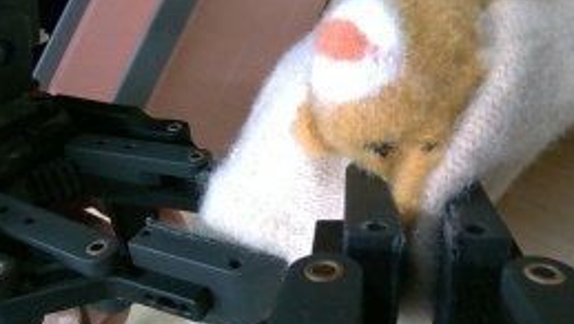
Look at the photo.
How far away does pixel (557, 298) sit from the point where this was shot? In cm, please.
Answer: roughly 5.7 centimeters
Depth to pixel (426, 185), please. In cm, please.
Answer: roughly 8.6 centimeters
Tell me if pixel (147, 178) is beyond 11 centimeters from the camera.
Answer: yes
